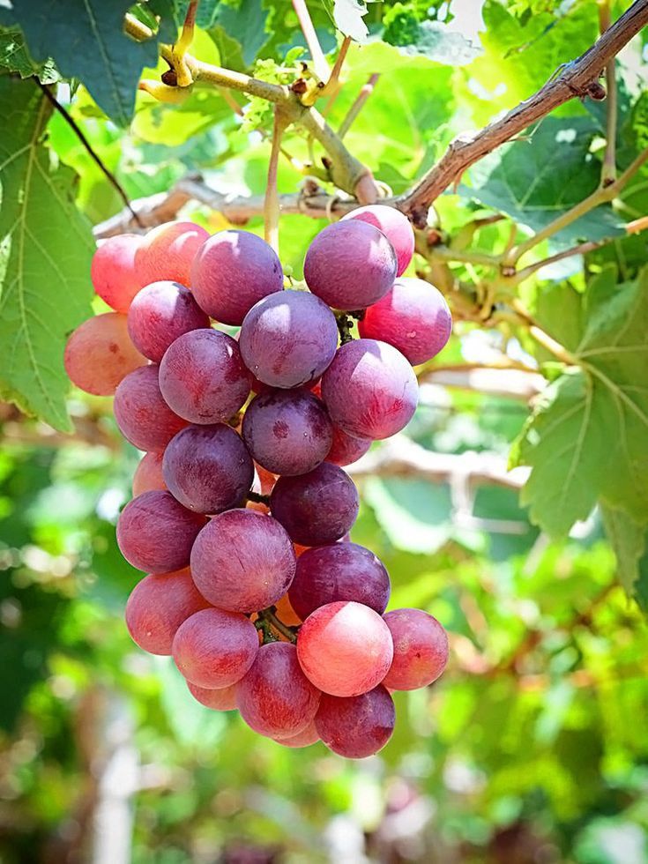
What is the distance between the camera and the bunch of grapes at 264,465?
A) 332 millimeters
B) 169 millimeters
A
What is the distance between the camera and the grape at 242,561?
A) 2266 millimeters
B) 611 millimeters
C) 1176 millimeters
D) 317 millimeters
D
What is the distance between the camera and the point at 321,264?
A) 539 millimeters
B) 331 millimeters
B
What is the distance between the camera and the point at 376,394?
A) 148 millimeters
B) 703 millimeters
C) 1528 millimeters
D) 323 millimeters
D
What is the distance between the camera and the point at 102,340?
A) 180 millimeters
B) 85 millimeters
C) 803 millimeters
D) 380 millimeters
D
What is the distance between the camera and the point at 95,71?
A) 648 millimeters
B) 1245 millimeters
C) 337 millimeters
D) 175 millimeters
C
